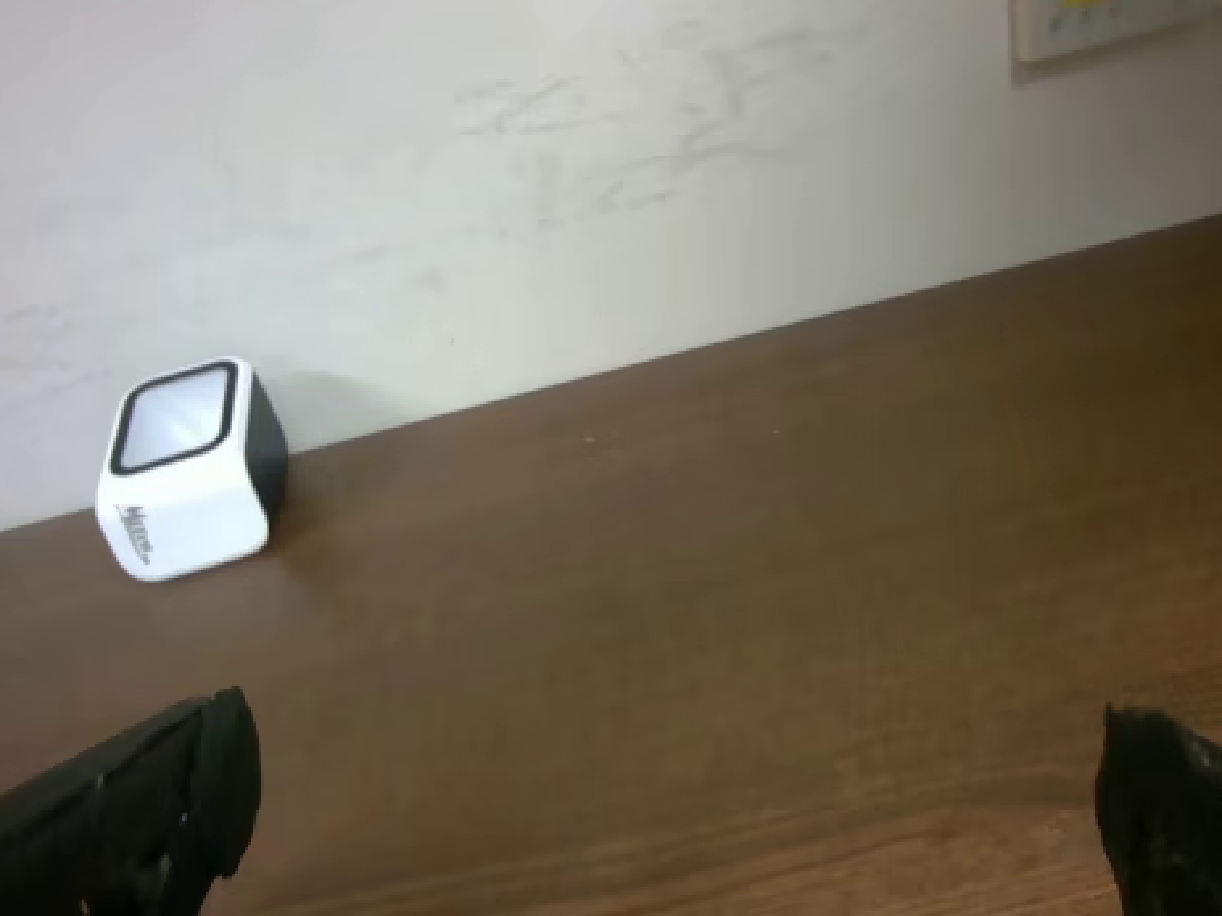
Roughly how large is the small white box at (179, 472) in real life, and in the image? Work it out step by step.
Actual span ≈ 11.5 cm
Endpoints: (99, 497), (284, 441)
Span in the image = √((284 - 99)² + (497 - 441)²) = 193 px
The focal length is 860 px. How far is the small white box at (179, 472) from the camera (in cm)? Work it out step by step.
Depth = focal length · actual span / span in the image = 860 · 11.5 / 193 = 51.2 cm
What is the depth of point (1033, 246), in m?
0.63
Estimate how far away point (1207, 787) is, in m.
0.08
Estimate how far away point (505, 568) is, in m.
0.45
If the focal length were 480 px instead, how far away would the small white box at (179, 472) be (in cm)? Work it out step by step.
Depth = focal length · actual span / span in the image = 480 · 11.5 / 193 = 28.6 cm
